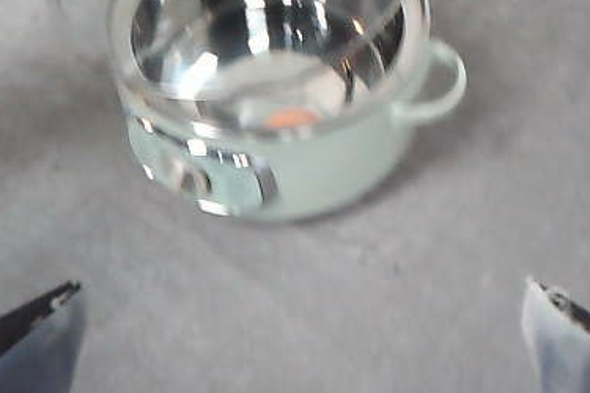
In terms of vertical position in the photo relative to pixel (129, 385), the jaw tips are further up.
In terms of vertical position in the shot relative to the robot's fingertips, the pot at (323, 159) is further up.
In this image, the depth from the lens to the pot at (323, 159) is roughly 0.48 m.
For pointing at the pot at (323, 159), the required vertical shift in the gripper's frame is down.
